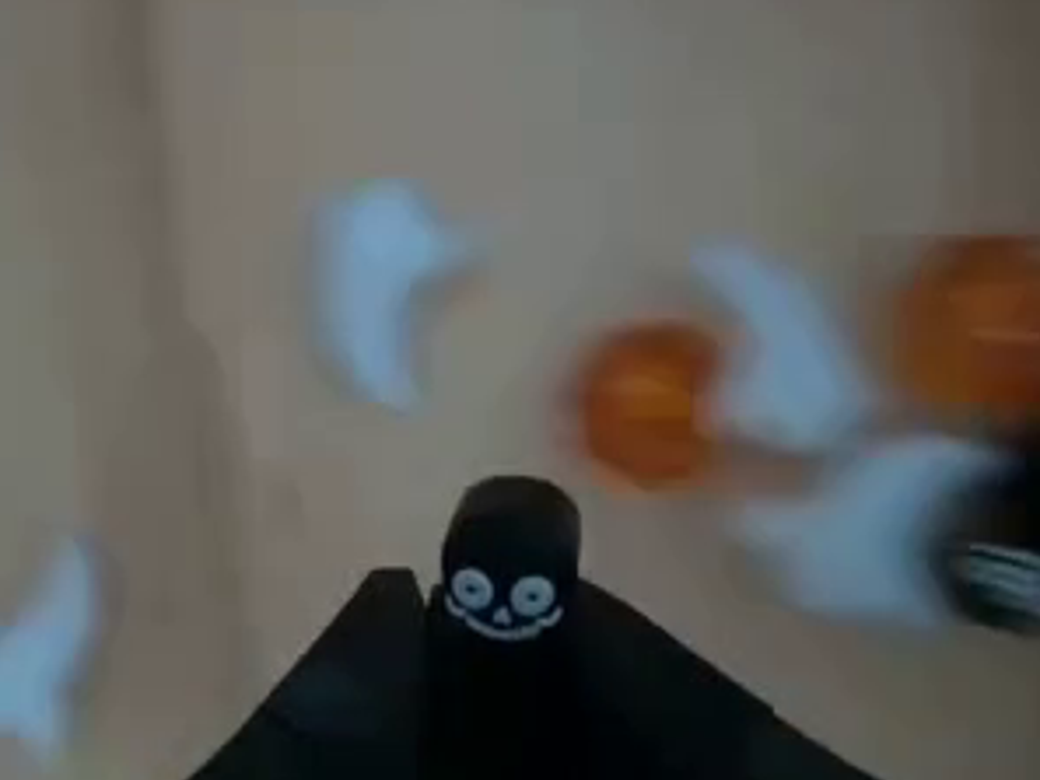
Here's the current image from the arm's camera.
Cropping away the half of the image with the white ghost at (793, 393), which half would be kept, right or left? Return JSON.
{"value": "left"}
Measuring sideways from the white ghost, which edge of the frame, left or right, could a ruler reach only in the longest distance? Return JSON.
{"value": "left"}
